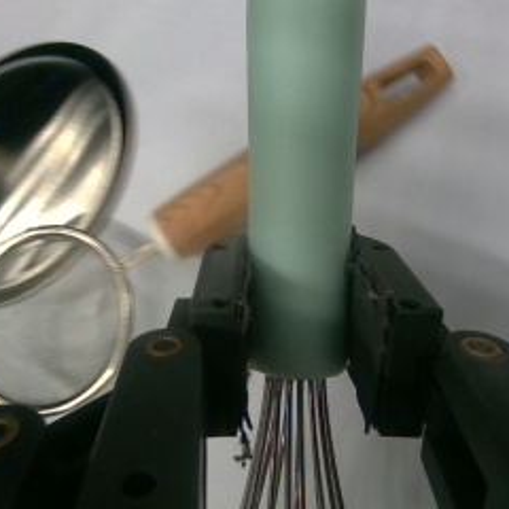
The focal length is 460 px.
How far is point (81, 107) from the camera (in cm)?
22.5
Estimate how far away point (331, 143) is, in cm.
8.7
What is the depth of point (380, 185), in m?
0.170
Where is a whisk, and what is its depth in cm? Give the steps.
Position in the image: (304, 181)
Edges: (250, 253), (347, 255)
Size in pixels = √((347 - 250)² + (255 - 253)²) = 97 px
Physical size ≈ 2.0 cm
Distance from the camera = focal length · physical size / size in pixels = 460 · 2.0 / 97 = 9.5 cm
